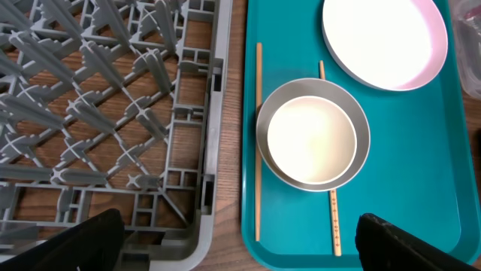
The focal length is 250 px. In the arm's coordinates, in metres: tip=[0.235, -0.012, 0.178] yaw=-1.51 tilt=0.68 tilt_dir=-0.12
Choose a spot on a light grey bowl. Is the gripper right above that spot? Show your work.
Light grey bowl: pixel (308, 86)
Where the gripper would land: (215, 201)
Error right in the image ≈ 0.092 m
Error up in the image ≈ 0.121 m
Image right, in the arm's axes = (cos(yaw), sin(yaw)) = (cos(-1.51), sin(-1.51)) = (0.061, -0.998)
Image up, in the arm's axes = (-sin(yaw), cos(yaw)) = (0.998, 0.061)
Move = error right × image right + error up × image up = 0.092 × (0.061, -0.998) + 0.121 × (0.998, 0.061) = (0.126, -0.084) m
Target = tip + move = (0.235, -0.012) + (0.126, -0.084) = (0.361, -0.096) m
Length of the move = √(0.126² + (-0.084)²) = 0.151 m
Lined up (within 0.02 m)? 0.151 ≥ 0.02, so no
